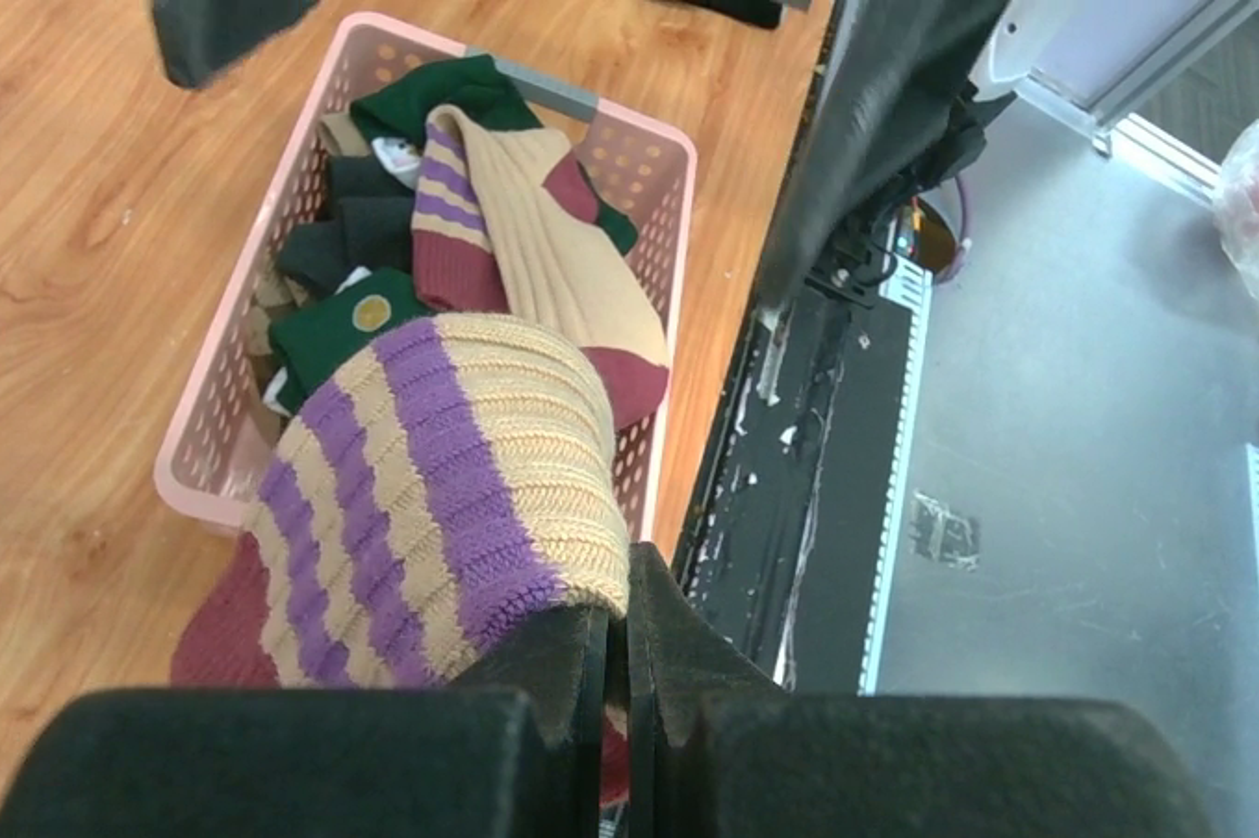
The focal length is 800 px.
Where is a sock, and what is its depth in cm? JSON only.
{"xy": [321, 334], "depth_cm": 34.7}
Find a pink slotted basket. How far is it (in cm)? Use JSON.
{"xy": [638, 152], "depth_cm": 48.2}
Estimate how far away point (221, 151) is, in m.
0.465
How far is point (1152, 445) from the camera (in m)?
0.658
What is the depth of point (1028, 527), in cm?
57.4
